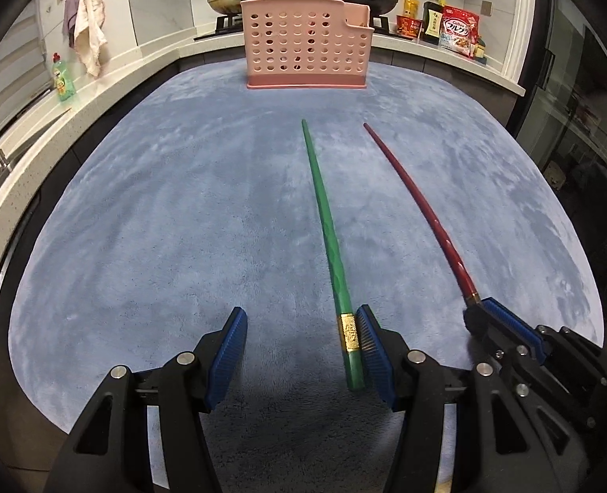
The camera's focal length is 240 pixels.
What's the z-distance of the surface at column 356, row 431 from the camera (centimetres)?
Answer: 9
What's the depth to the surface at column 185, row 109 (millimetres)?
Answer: 266
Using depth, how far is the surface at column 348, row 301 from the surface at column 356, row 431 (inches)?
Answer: 3
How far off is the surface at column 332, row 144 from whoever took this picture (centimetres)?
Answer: 21
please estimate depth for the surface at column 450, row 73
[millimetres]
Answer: 572
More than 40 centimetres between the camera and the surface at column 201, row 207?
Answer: No.
